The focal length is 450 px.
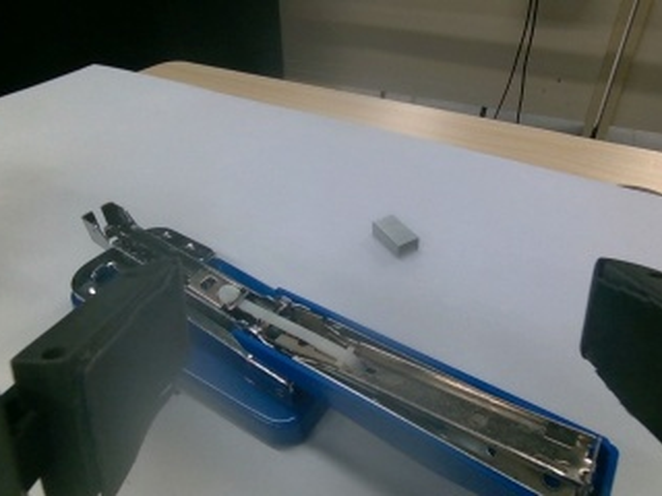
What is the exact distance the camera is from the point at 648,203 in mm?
238

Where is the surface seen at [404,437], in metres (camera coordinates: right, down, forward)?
(0.020, 0.052, 0.123)

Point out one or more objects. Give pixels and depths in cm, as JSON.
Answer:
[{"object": "stapler", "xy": [319, 350], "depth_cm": 14.1}]

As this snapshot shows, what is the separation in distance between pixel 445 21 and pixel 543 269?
127.8cm

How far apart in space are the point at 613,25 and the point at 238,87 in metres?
1.08

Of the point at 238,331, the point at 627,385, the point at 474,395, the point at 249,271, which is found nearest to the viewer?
the point at 627,385

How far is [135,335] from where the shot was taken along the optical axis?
0.07 meters

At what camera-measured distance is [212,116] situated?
0.37 meters

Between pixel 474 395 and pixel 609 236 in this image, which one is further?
pixel 609 236

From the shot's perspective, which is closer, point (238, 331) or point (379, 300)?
point (238, 331)

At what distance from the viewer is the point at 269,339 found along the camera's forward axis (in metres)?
0.15

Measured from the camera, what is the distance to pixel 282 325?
15.1cm

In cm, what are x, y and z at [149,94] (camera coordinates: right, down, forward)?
(-16.9, -14.4, 42.3)

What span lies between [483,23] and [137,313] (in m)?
1.40

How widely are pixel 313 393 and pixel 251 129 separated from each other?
0.26 meters

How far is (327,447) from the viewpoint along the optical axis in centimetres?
15.0

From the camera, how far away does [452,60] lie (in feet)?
4.36

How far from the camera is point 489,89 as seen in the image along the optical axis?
131.7 centimetres
